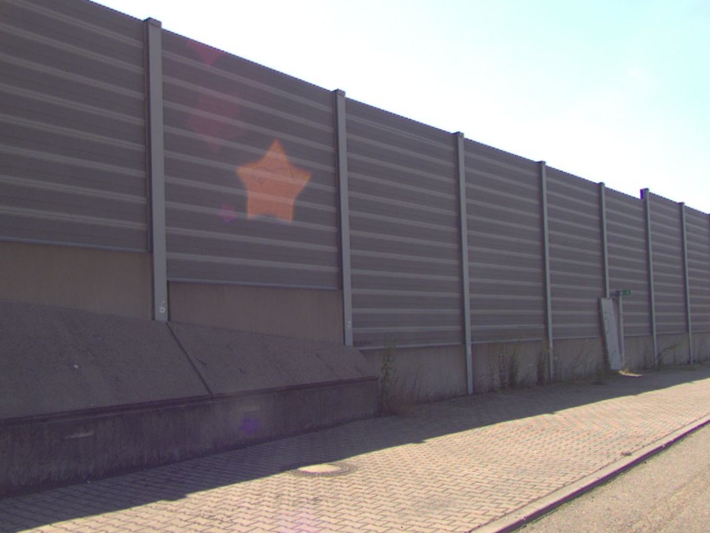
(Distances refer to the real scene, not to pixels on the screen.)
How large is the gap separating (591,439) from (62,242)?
6.83 meters

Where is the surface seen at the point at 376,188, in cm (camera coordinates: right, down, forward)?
(35, -136, 1282)

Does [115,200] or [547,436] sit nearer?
[115,200]

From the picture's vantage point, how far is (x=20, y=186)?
284 inches

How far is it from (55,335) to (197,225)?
290 centimetres

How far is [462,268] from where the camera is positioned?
14957 mm

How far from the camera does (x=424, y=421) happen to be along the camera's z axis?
34.2ft

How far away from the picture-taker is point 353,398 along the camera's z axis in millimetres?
10646

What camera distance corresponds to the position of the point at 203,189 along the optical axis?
946 centimetres

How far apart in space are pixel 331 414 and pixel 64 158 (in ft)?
16.9

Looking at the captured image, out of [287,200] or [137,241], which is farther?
[287,200]

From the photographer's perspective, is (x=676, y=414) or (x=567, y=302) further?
(x=567, y=302)

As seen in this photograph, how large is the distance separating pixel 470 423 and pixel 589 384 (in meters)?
7.40

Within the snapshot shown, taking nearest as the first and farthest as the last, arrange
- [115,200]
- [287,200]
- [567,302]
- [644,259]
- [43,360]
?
[43,360], [115,200], [287,200], [567,302], [644,259]

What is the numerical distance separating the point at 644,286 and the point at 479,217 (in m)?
10.5

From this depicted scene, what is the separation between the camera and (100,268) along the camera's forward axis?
7845 mm

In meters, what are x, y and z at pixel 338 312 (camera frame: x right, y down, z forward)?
(-0.29, 0.74, 11.53)

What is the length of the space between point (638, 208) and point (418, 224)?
12.7 metres

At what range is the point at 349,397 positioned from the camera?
1056 centimetres

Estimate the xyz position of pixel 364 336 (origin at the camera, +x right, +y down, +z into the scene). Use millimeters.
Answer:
(138, 1183, 12168)

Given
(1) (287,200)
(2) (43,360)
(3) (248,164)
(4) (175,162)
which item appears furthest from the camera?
(1) (287,200)

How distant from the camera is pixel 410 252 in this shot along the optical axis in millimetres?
13497

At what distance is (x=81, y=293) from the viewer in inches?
299
